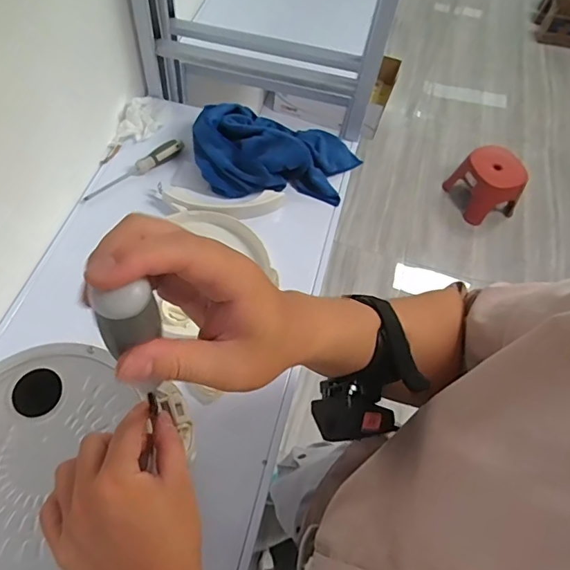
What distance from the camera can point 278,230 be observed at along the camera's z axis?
2.636 ft

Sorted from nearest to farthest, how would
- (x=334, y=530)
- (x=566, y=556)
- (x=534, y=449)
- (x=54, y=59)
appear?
1. (x=566, y=556)
2. (x=534, y=449)
3. (x=334, y=530)
4. (x=54, y=59)

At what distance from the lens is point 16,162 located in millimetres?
692

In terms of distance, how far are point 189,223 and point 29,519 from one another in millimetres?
448

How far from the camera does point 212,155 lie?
2.394 ft

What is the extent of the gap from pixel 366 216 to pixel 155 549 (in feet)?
6.375

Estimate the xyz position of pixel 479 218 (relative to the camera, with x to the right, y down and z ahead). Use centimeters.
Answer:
(80.4, -28.6, 205.0)

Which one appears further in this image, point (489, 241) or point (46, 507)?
point (489, 241)

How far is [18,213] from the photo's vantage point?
2.321 feet

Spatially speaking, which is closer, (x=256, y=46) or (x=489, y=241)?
(x=256, y=46)

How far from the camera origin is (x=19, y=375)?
0.394 m

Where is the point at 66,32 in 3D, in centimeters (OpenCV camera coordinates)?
(-32.9, -38.1, 66.1)

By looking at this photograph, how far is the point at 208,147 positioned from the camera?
2.390 feet

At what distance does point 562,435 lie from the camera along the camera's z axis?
247 mm

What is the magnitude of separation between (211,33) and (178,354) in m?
0.771

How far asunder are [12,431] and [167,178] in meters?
0.482

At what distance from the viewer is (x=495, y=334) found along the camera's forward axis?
1.198 feet

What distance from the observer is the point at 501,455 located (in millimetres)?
263

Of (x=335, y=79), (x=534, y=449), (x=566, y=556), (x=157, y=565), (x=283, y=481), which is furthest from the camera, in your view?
(x=283, y=481)

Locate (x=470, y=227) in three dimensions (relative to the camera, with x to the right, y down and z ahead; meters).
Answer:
(0.777, -0.252, 2.077)

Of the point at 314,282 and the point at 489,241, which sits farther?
the point at 489,241

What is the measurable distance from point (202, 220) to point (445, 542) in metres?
0.541

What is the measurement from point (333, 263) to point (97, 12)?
52.48 inches
